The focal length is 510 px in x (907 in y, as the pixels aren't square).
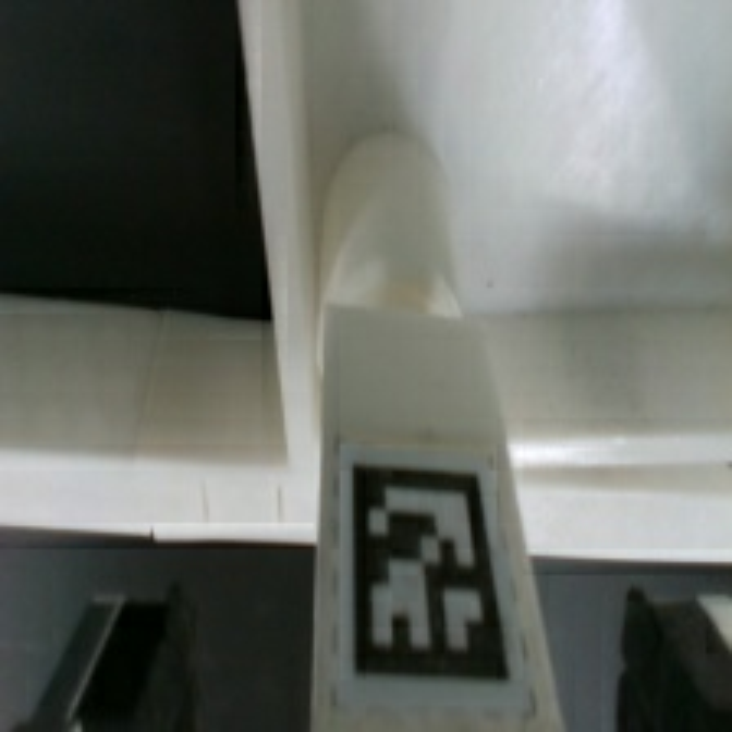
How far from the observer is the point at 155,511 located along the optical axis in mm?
136

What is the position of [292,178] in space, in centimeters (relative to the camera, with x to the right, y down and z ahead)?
(-1.5, -1.9, 9.6)

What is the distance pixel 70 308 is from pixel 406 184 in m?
0.096

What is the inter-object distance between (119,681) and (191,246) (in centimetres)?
7.9

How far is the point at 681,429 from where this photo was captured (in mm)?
139

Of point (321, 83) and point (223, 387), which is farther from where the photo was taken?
point (223, 387)

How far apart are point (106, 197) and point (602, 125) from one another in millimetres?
121

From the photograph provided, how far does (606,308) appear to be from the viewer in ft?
0.484

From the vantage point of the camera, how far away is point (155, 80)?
0.115 metres

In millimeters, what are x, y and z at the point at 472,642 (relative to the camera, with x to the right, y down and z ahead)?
(12, 19, 62)

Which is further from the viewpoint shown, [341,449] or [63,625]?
[63,625]

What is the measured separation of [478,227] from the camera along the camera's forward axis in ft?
0.439

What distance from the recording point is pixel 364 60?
113 millimetres

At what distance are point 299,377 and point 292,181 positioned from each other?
0.031 metres

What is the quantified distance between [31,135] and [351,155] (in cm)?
7.5

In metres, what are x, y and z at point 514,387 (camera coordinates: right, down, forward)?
(0.039, 0.004, 0.139)

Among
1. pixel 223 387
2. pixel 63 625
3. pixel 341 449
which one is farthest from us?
pixel 63 625

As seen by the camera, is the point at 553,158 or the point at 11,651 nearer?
the point at 553,158

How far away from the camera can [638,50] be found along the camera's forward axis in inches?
4.48

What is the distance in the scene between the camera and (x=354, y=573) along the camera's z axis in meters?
0.065

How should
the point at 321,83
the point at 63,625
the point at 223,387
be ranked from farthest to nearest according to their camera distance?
the point at 63,625 > the point at 223,387 > the point at 321,83

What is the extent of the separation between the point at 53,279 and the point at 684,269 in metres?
0.171

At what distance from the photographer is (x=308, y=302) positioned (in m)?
0.114
